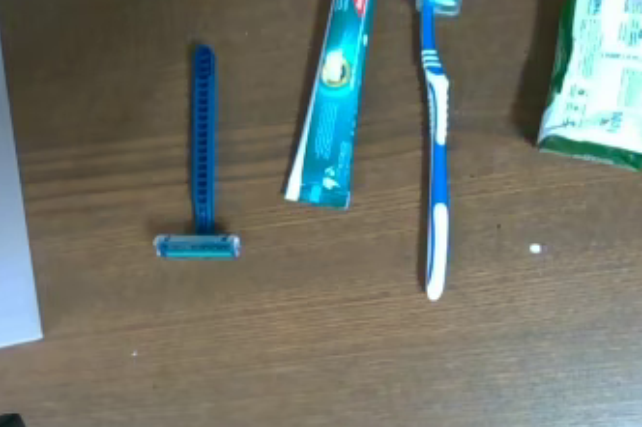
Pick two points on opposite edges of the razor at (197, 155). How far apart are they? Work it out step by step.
Physical span ≈ 11.6 cm
Endpoints: (197, 45), (197, 257)
Span in pixels = 257 - 45 = 212 px
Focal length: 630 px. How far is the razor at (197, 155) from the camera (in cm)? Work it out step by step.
Depth = focal length * physical span / span in pixels = 630 * 11.6 / 212 = 34.5 cm
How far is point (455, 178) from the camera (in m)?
0.336
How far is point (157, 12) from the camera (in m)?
0.355
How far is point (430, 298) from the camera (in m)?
0.327
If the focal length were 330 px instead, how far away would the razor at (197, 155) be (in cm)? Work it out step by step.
Depth = focal length * physical span / span in pixels = 330 * 11.6 / 212 = 18.1 cm
